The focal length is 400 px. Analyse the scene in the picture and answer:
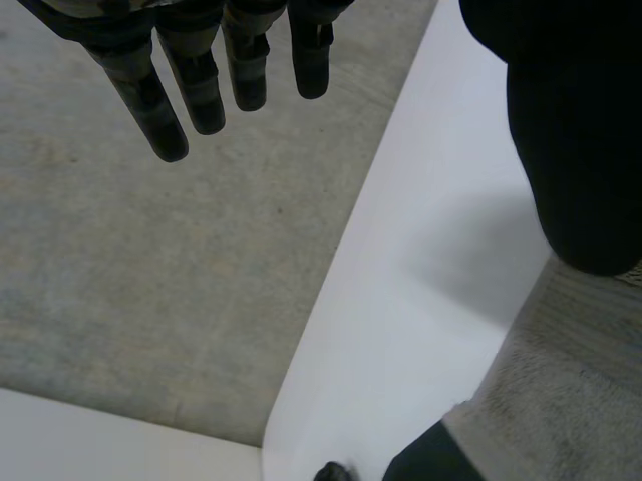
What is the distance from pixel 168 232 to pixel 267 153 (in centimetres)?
17.7

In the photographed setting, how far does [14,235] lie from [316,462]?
0.471 meters

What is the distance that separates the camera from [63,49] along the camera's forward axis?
484 millimetres

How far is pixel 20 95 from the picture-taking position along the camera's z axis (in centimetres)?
48.3

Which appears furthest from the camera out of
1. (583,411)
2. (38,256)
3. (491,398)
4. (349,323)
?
(38,256)

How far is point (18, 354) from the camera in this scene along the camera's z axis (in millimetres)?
534

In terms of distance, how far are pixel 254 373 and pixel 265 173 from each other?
304mm

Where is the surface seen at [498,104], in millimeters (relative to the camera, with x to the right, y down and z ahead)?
(136, -108, 303)

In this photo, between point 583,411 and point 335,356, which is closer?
point 583,411

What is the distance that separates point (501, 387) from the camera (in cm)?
20.1

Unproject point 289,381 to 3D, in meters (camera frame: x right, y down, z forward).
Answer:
(-0.049, 0.205, 0.586)

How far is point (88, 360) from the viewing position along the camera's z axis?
553 mm

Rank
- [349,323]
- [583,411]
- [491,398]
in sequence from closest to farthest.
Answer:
[583,411]
[491,398]
[349,323]

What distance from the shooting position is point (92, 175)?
1.687ft

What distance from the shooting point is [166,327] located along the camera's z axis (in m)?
0.567

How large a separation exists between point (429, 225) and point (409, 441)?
0.170m

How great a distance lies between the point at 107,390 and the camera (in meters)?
0.566

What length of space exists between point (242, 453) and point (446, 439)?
18.54 inches

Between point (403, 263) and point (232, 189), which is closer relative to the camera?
point (403, 263)

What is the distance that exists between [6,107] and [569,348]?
2.053 feet

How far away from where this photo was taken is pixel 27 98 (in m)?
0.485

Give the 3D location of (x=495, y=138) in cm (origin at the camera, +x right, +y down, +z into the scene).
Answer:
(12.8, -7.8, 29.1)

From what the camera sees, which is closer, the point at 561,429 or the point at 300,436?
the point at 561,429
